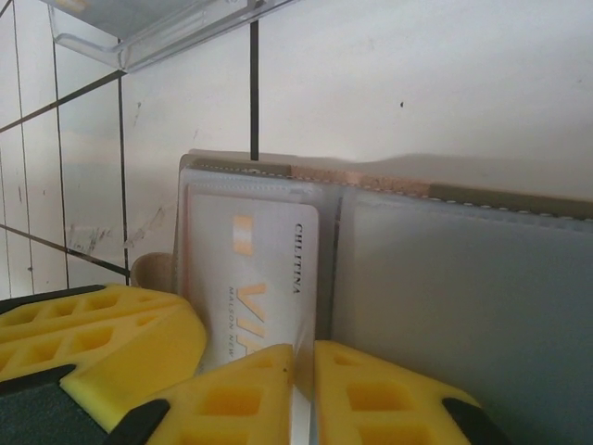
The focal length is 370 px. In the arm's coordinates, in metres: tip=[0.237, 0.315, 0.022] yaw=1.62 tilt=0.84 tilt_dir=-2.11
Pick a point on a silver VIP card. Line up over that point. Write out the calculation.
Silver VIP card: at (250, 249)
Where the gripper would land: (332, 348)
Error right in the image ≈ -0.018 m
Error up in the image ≈ 0.028 m
Image right, in the arm's axes = (cos(yaw), sin(yaw)) = (cos(1.62), sin(1.62)) = (-0.049, 0.999)
Image up, in the arm's axes = (-sin(yaw), cos(yaw)) = (-0.999, -0.049)
Move = error right × image right + error up × image up = -0.018 × (-0.049, 0.999) + 0.028 × (-0.999, -0.049) = (-0.027, -0.019) m
Goal = tip + move = (0.237, 0.315) + (-0.027, -0.019) = (0.210, 0.296) m
Length of the move = √((-0.027)² + (-0.019)²) = 0.033 m
Lined up before the move (within 0.02 m)? 0.033 ≥ 0.02, so no
